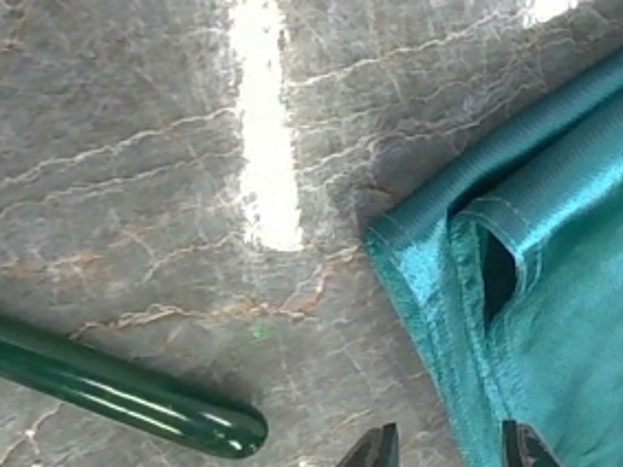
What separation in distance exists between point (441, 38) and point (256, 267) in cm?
6.8

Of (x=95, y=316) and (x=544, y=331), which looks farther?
(x=544, y=331)

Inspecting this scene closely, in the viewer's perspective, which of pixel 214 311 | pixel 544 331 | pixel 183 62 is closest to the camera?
pixel 183 62

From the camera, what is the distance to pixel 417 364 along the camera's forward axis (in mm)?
236

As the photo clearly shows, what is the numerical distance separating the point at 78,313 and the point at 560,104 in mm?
123

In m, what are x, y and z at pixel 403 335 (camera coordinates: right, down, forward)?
(0.025, 0.027, 0.230)

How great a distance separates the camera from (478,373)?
23.7 centimetres

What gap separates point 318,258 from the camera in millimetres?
213

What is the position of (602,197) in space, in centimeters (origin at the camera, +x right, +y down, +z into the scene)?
(7.3, -1.0, 21.2)

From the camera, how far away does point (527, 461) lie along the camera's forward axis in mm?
119

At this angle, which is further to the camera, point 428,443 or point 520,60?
point 428,443

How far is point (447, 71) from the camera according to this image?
20.5cm

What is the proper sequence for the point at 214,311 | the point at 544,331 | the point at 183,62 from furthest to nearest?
the point at 544,331, the point at 214,311, the point at 183,62

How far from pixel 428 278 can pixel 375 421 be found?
0.054 m

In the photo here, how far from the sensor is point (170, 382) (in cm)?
20.7

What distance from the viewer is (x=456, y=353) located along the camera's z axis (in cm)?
22.5

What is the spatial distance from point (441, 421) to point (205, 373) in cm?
7.4

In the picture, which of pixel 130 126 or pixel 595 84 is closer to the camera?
pixel 130 126

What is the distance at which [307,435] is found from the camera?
0.232m

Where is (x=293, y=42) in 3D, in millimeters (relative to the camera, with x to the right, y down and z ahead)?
(-3, -40, 191)

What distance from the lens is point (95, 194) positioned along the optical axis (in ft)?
0.620

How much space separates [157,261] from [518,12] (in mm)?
101

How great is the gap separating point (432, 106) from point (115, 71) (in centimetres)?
7.1
